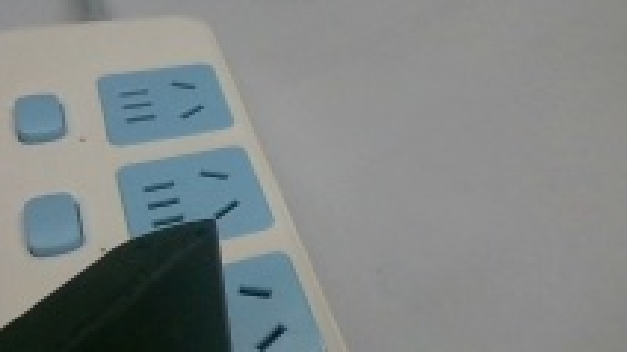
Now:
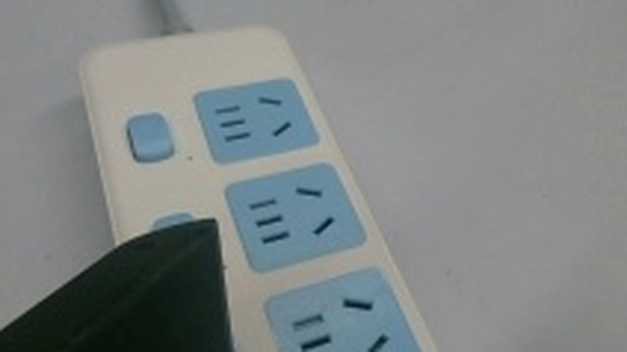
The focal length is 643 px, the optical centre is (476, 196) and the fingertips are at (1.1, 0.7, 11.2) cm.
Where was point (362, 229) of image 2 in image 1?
[270, 213]
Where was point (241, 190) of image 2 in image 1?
[135, 172]
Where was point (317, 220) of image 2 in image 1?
[220, 203]
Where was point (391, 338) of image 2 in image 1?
[291, 329]
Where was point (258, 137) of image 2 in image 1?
[164, 120]
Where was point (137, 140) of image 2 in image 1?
[24, 120]
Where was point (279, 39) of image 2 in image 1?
[203, 28]
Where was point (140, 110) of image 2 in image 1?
[33, 91]
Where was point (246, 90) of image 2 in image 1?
[159, 74]
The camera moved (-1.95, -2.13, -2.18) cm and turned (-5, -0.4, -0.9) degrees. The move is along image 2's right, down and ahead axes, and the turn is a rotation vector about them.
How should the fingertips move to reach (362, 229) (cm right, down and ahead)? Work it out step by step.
Same point in image 1: (270, 213)
Lens distortion: small
Without the rotation = (270, 213) rotated by (5, 0.4, 0.9) degrees = (275, 154)
Disparity in x = 275 - 362 = -87 px
Pixels from centre = 275 - 476 = -201 px
Depth = (focal length × move right - pixels from centre × move ahead) / disparity = (643 × (-1.95) - (-201) × (-2.18)) / (-87) = (-1253.85 - 438.18) / (-87) = -1692.03 / (-87) = 19.4 cm
Right of the camera = (x - centre x) × depth / focal length = (362 - 476) × 19.4 / 643 = -3.4 cm
Down from the camera = (y - centre y) × depth / focal length = (229 - 196) × 19.4 / 643 = 1.0 cm
Offset = (right, down, depth) - fingertips = (-3.4, 1.0, 19.4) - (1.1, 0.7, 11.2) = (-4.5, 0.3, 8.2) cm
Between the fingers? no
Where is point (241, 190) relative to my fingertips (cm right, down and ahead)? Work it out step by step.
Same point in image 1: (135, 172)
Lens distortion: small
Without the rotation = (135, 172) rotated by (5, 0.4, 0.9) degrees = (139, 110)
Disparity in x = 139 - 241 = -102 px
Pixels from centre = 139 - 476 = -337 px
Depth = (focal length × move right - pixels from centre × move ahead) / disparity = (643 × (-1.95) - (-337) × (-2.18)) / (-102) = (-1253.85 - 734.66) / (-102) = -1988.51 / (-102) = 19.5 cm
Right of the camera = (x - centre x) × depth / focal length = (241 - 476) × 19.5 / 643 = -7.1 cm
Down from the camera = (y - centre y) × depth / focal length = (190 - 196) × 19.5 / 643 = -0.2 cm
Offset = (right, down, depth) - fingertips = (-7.1, -0.2, 19.5) - (1.1, 0.7, 11.2) = (-8.2, -0.9, 8.3) cm
Between the fingers? no
